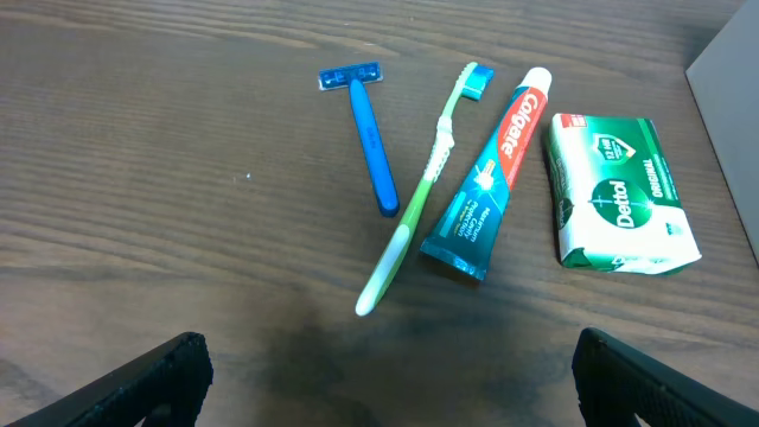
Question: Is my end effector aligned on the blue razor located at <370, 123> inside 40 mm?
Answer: Yes

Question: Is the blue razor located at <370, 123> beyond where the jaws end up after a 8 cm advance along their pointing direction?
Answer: Yes

